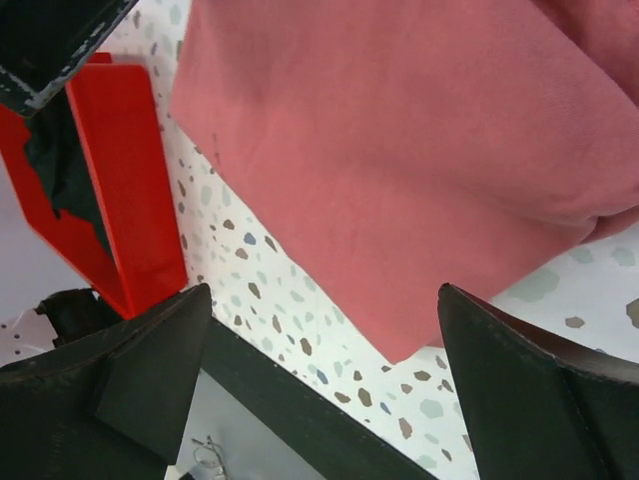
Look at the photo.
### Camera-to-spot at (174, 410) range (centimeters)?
Approximately 11.3 centimetres.

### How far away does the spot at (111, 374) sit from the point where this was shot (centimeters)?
The spot at (111, 374) sits about 8.0 centimetres away.

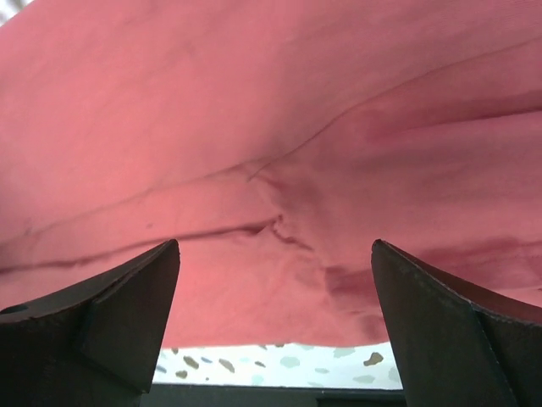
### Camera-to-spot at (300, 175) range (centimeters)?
Approximately 18.4 centimetres.

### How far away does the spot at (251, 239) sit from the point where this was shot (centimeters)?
The spot at (251, 239) sits about 21.8 centimetres away.

